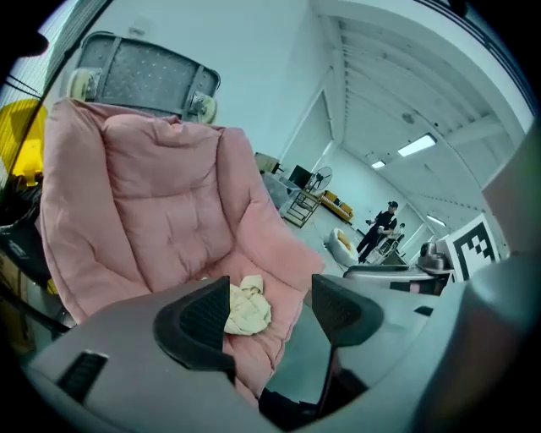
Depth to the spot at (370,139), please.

286.4 centimeters.

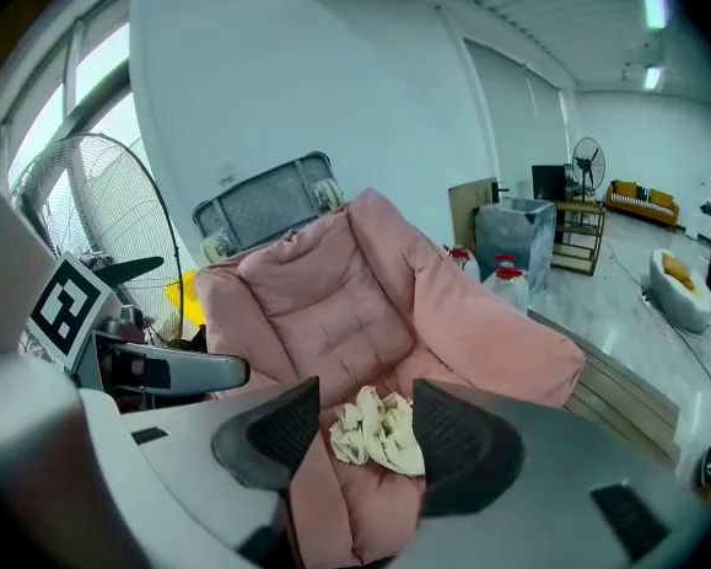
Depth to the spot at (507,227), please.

112.5 centimeters.

